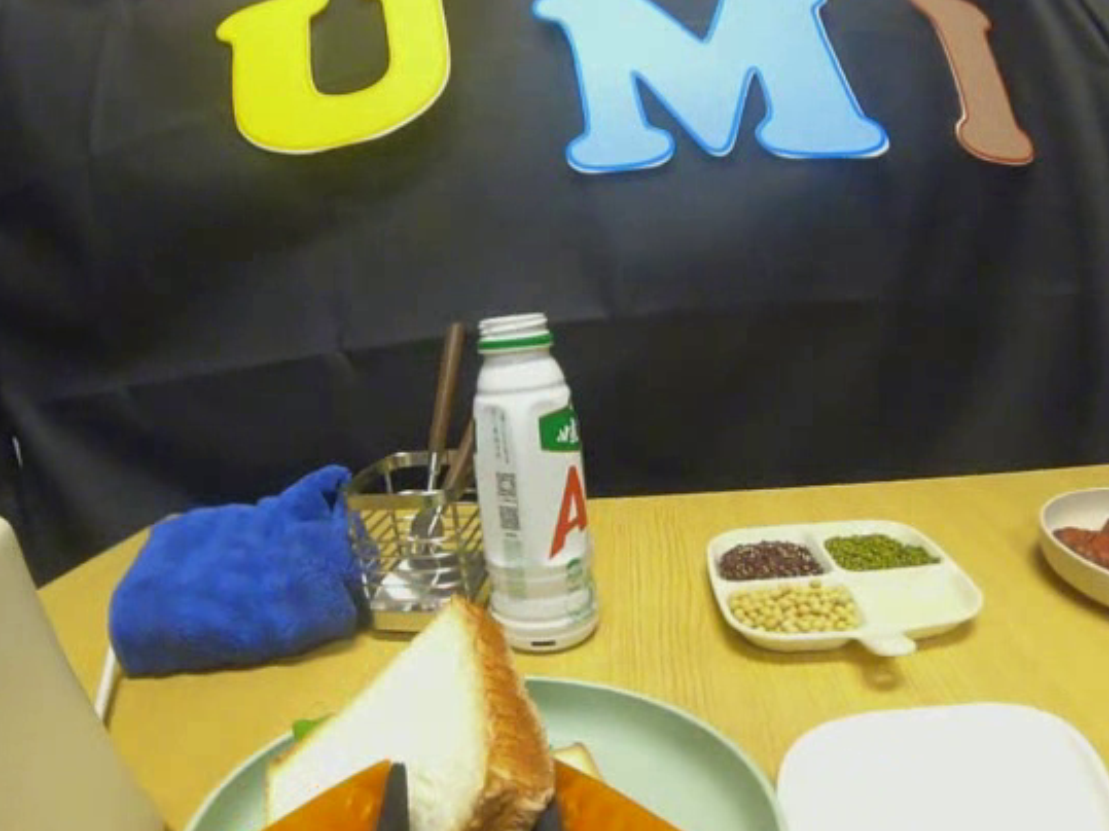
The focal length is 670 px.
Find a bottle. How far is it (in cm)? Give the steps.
Position in the image: (527, 420)
Edges: (478, 488), (582, 477)
Apparent size = sqrt((582 - 478)**2 + (488 - 477)**2) = 105 px
Actual size ~ 5.6 cm
Distance from the camera = focal length * actual size / apparent size = 670 * 5.6 / 105 = 35.7 cm
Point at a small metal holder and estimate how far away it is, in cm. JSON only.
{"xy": [418, 550], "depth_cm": 42.4}
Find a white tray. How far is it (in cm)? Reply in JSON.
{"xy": [912, 601], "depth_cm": 32.3}
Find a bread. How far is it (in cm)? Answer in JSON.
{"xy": [474, 739], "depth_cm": 12.7}
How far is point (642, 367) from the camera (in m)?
0.665
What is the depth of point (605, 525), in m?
0.566
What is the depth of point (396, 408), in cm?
74.6
